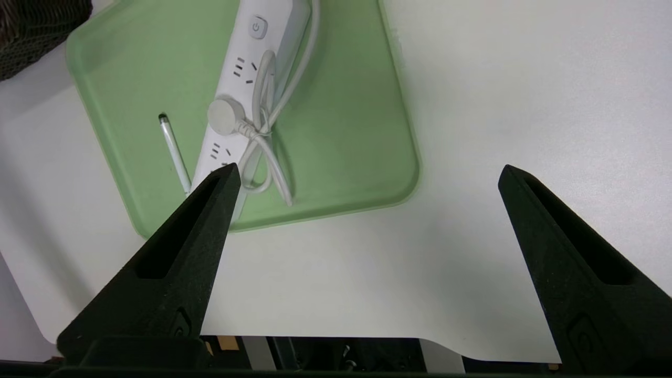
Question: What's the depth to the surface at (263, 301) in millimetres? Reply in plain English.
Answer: Estimated at 407 millimeters.

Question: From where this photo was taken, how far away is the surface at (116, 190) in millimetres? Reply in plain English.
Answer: It's about 460 millimeters away.

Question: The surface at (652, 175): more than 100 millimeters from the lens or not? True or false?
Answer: True.

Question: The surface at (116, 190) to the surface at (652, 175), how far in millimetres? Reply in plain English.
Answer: 567 millimeters

